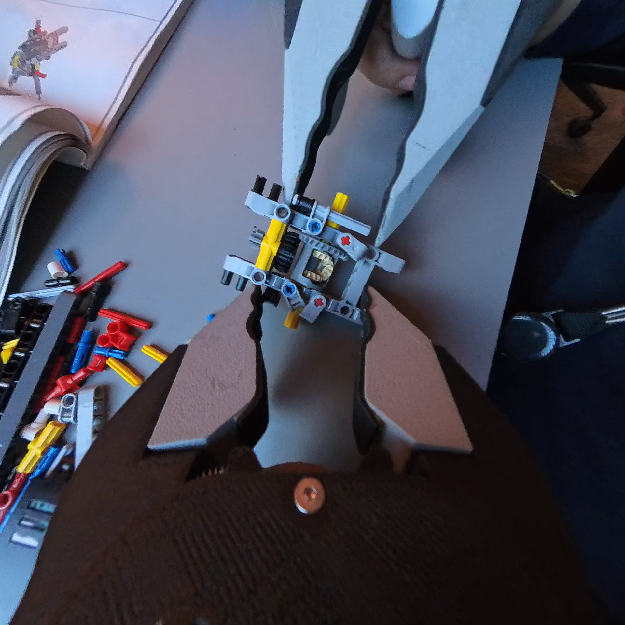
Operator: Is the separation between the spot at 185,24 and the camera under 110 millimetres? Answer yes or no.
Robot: No
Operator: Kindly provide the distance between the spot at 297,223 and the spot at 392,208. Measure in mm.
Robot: Approximately 45 millimetres
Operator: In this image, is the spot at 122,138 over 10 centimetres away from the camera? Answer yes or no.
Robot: Yes
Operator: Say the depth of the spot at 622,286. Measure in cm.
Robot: Approximately 13.6 centimetres
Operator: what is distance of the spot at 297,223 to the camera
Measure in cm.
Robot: Approximately 12.8 centimetres
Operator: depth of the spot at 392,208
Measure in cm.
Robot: Approximately 11.9 centimetres
